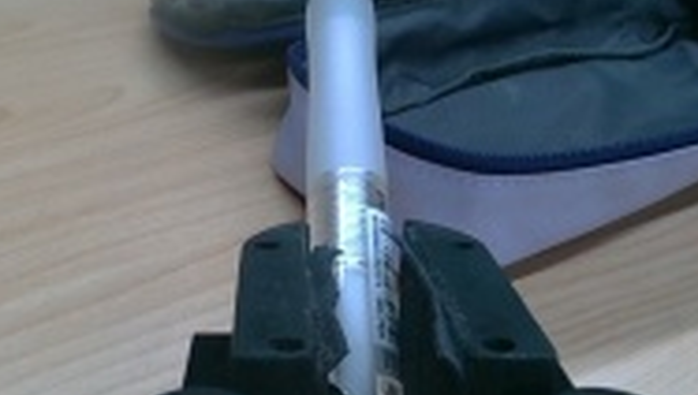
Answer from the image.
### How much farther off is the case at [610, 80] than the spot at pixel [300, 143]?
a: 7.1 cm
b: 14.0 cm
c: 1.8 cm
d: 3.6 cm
a

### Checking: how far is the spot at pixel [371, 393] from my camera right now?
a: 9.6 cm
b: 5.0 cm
a

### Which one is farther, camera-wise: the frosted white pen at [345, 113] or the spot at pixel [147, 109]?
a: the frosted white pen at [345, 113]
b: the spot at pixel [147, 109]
b

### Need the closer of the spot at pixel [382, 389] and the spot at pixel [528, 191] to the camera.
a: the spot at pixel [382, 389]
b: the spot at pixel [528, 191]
a

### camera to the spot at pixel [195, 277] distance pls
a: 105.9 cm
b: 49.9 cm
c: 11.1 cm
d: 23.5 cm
d

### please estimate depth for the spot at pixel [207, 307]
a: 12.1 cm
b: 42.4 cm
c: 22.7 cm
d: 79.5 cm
c

